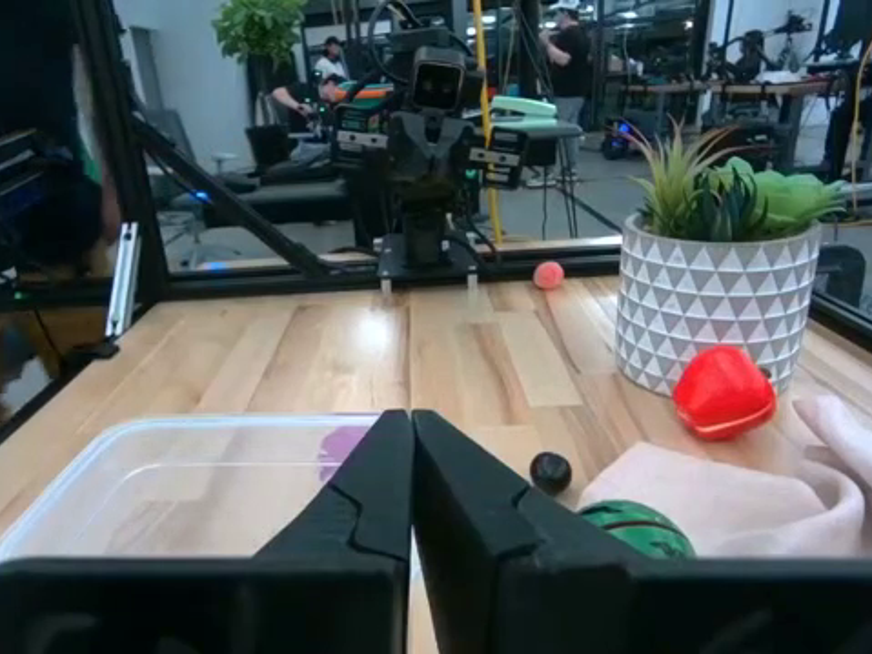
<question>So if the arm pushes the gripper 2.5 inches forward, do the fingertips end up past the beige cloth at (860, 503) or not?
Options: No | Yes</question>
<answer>No</answer>
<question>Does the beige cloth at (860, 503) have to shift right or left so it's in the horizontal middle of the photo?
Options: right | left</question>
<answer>left</answer>
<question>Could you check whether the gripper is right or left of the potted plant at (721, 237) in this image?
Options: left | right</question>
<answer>left</answer>
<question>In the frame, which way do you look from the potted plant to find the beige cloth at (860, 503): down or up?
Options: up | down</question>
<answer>down</answer>
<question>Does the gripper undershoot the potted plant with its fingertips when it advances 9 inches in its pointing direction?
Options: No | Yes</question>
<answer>Yes</answer>
